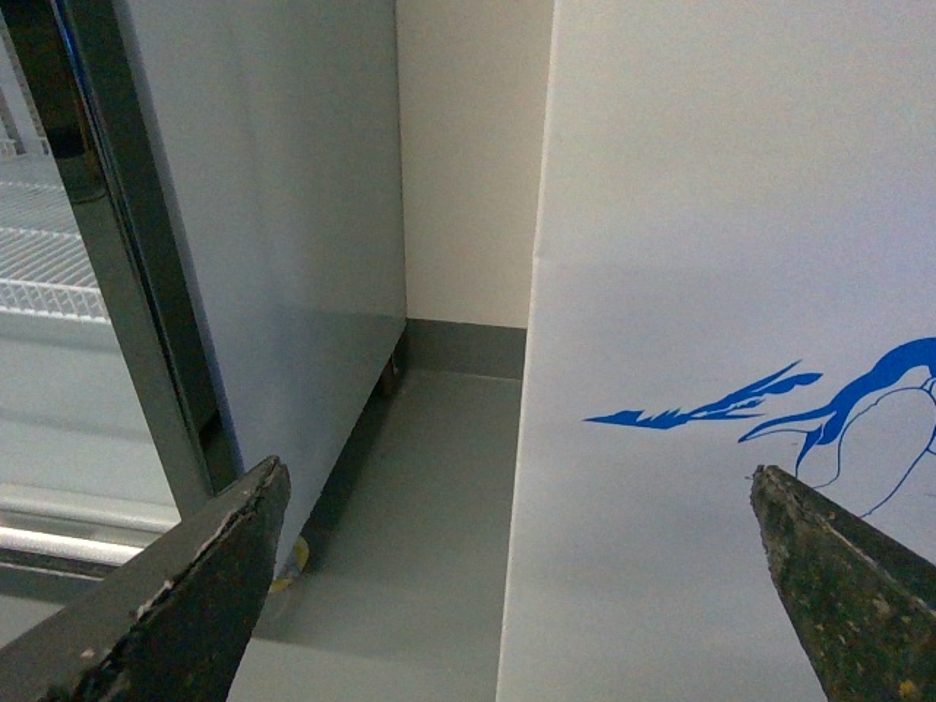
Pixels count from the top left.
What would it take, sideways and vertically, for the arm to point at the fridge located at (702, 220) (cm)? Answer: The move is 8.1 cm to the right and 0.4 cm up.
fingertips to the fridge located at (702, 220), forward component along the approach axis only (cm)? Answer: 14.2 cm forward.
